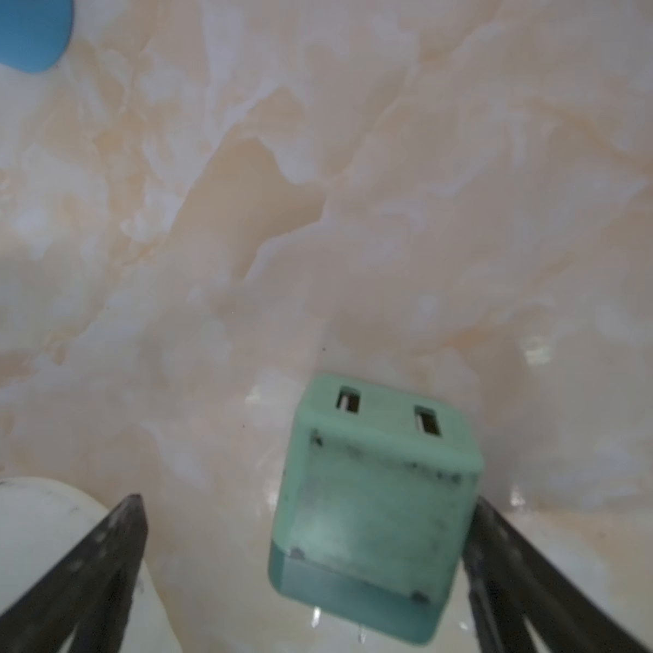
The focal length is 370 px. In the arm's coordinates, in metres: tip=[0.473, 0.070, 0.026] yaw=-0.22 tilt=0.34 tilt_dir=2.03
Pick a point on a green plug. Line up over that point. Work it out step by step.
Green plug: pixel (374, 502)
Where the gripper would land: (307, 529)
Error right in the image ≈ 0.017 m
Error up in the image ≈ 0.019 m
Image right, in the arm's axes = (cos(yaw), sin(yaw)) = (cos(-0.22), sin(-0.22)) = (0.976, -0.218)
Image up, in the arm's axes = (-sin(yaw), cos(yaw)) = (0.218, 0.976)
Move = error right * image right + error up * image up = 0.017 * (0.976, -0.218) + 0.019 * (0.218, 0.976) = (0.021, 0.015) m
New position = tip + move = (0.473, 0.070) + (0.021, 0.015) = (0.494, 0.085) m
Distance to move = sqrt(0.021^2 + 0.015^2) = 0.026 m
Lined up before moving (within 0.02 m)? 0.026 >= 0.02, so no
